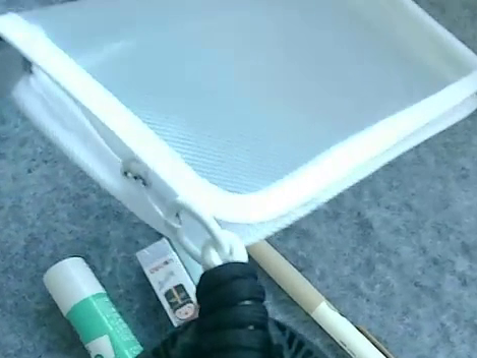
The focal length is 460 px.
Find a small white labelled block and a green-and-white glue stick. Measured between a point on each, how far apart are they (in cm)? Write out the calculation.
Small white labelled block: pixel (168, 280), depth ≈ 20.2 cm
Green-and-white glue stick: pixel (92, 316), depth ≈ 19.3 cm
Difference in the image plane ≈ 3.4 cm
Depth difference = 20.2 − 19.3 = 0.9 cm
Straight-line distance = √(difference in the image plane² + depth difference²) = √(3.4² + 0.9²) = 3.5 cm
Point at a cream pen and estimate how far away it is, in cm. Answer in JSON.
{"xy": [346, 341], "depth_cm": 20.3}
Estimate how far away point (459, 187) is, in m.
0.24
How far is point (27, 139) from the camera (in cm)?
24.0
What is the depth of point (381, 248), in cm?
22.5
